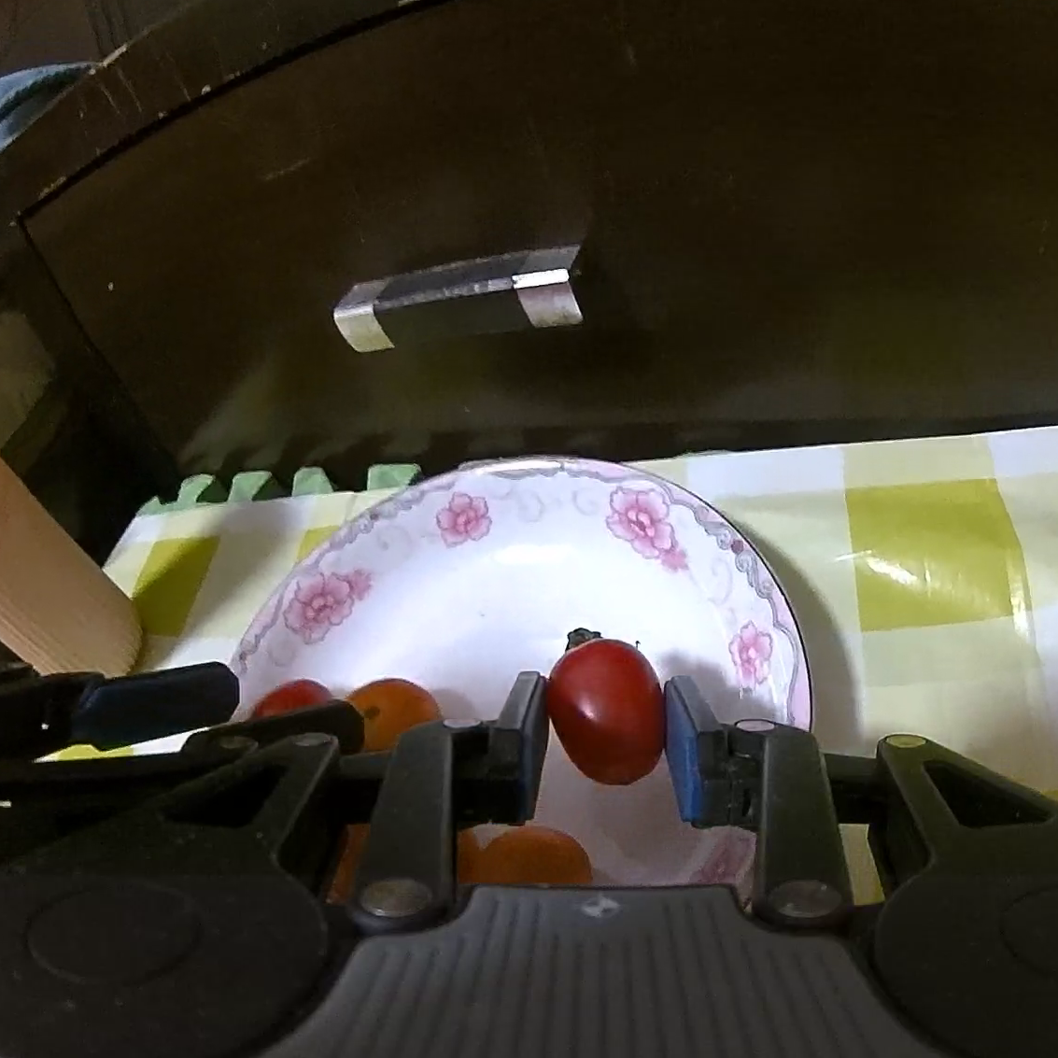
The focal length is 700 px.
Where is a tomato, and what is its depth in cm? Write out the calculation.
Location: (605, 705)
Edge pixels: (605, 639), (605, 783)
Size in the image = 783 - 639 = 144 px
Physical size ~ 3.0 cm
Distance from the camera = focal length * physical size / size in the image = 700 * 3.0 / 144 = 14.6 cm
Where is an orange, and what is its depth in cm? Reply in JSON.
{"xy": [528, 853], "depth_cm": 14.9}
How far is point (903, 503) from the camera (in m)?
0.221
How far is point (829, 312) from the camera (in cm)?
21.1
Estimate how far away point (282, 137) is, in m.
0.193
